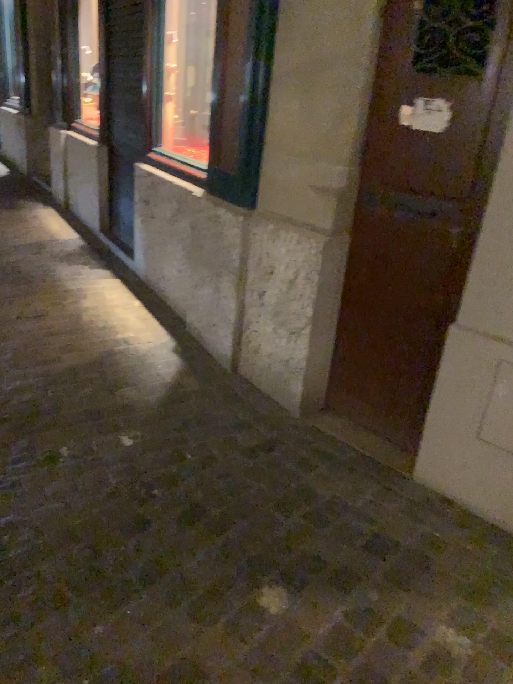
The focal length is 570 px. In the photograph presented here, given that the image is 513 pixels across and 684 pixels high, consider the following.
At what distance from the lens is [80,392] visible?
98.2 inches

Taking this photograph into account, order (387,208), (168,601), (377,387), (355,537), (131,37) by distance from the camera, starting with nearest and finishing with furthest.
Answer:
1. (168,601)
2. (355,537)
3. (387,208)
4. (377,387)
5. (131,37)

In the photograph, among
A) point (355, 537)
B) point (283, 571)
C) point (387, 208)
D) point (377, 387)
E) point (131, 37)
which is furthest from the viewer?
point (131, 37)

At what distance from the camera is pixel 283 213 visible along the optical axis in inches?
93.6

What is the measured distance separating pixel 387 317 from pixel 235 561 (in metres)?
1.07

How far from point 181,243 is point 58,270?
1293mm

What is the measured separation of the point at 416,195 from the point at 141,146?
91.3 inches

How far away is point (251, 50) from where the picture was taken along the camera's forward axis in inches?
92.4

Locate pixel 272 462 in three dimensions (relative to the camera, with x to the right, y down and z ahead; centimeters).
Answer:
(6, 48, 215)

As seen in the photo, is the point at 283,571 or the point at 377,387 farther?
the point at 377,387

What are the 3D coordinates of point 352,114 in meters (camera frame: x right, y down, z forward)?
(0.35, -0.79, 2.05)

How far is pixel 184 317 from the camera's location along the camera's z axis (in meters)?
3.21

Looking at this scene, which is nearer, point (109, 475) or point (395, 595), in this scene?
point (395, 595)

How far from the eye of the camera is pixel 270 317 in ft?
8.26

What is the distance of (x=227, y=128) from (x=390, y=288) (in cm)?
109

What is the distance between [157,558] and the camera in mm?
1679

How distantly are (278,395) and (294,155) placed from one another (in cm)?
103

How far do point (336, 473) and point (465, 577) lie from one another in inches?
22.4

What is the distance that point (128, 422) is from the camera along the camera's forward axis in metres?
2.32

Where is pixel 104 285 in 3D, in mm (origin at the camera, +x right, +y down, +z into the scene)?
(-1003, -322, 3764)

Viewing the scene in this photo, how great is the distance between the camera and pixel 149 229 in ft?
12.1

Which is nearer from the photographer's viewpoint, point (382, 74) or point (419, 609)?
point (419, 609)

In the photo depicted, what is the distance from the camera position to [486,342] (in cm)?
181
